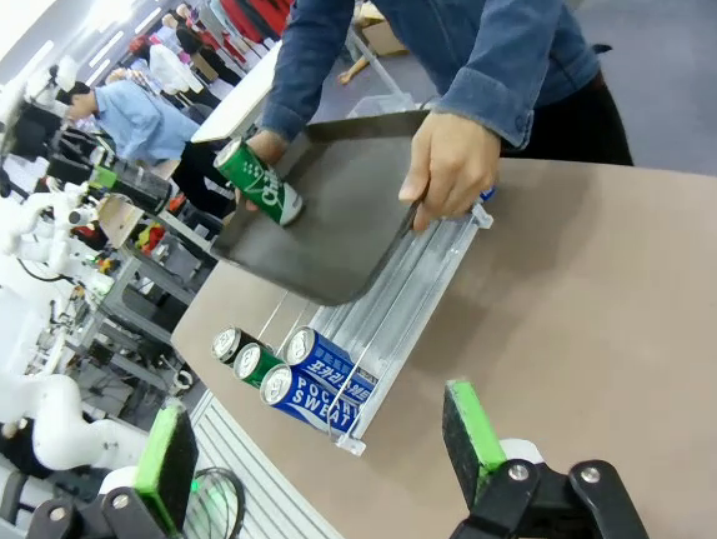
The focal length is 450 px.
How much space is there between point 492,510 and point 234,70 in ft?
15.613

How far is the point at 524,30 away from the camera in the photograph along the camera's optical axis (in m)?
0.432

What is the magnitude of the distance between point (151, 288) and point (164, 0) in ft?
10.649

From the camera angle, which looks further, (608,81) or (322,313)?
(608,81)

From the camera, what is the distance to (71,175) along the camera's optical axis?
51.3 centimetres

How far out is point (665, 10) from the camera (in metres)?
1.864

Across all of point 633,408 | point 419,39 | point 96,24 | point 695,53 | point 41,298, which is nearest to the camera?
point 633,408

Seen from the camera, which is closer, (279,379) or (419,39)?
(279,379)

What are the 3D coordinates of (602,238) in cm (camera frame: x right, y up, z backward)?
(30.2, 4.0, -50.3)

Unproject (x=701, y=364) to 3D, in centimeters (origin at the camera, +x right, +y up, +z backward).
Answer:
(34.1, -9.2, -35.0)

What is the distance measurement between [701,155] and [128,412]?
377.6 centimetres

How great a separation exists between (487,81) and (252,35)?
391.8 centimetres

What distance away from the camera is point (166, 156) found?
7.678ft

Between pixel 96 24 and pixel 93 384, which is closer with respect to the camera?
pixel 93 384

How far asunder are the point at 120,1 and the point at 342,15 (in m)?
4.482

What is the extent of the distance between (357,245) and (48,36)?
4820mm

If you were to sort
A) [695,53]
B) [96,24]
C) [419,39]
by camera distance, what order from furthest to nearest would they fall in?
1. [96,24]
2. [695,53]
3. [419,39]

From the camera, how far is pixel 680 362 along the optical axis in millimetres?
367

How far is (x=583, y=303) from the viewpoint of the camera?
0.478 meters

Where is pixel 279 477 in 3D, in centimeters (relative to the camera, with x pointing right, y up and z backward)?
(-15.0, -39.5, -79.1)

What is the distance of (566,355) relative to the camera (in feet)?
1.498

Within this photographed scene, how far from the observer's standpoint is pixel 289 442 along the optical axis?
637mm

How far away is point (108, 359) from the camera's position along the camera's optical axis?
235.1cm
